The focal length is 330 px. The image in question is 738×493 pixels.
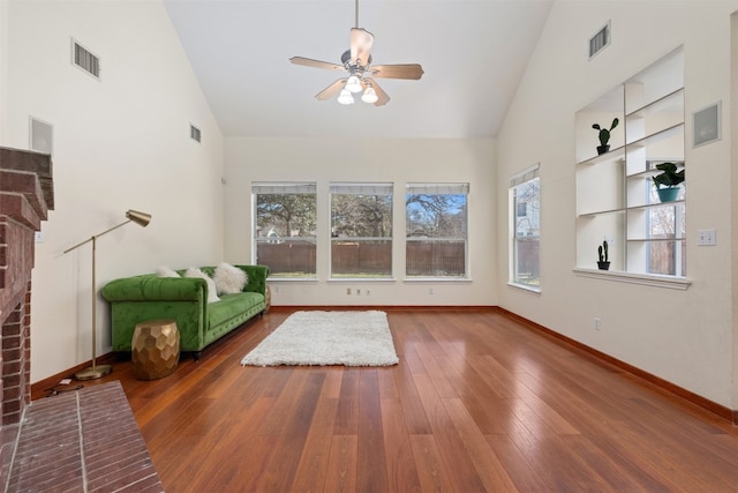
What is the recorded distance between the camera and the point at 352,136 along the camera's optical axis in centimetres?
571

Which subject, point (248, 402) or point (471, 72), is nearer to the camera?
point (248, 402)

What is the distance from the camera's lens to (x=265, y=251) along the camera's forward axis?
593cm

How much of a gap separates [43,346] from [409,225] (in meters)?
4.82

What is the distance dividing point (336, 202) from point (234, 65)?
255 centimetres

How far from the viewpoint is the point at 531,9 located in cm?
408

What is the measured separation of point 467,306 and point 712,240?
3.73 m

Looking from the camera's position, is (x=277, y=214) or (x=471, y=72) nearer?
(x=471, y=72)

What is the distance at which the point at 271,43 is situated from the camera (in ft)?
14.6

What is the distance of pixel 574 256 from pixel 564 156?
1179 mm

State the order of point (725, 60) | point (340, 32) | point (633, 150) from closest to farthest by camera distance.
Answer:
point (725, 60), point (633, 150), point (340, 32)

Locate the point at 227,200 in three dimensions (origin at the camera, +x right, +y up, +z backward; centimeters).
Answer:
(-250, 82, -579)

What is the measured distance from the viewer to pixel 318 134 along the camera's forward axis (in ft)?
18.6

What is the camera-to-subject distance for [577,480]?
60.2 inches

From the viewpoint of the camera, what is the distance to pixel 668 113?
13.5 ft

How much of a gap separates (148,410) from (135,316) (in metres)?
1.27

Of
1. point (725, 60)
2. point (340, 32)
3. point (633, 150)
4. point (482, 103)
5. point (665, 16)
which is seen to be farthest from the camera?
point (482, 103)

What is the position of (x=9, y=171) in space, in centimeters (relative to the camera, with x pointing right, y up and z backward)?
(-117, 24, -106)

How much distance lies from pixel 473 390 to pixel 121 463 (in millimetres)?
2172

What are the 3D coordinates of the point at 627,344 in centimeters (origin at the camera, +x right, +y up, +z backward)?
(230, -87, -291)

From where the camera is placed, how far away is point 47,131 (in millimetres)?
2598

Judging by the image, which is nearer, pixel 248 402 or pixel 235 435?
pixel 235 435

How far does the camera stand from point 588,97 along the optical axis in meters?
3.43
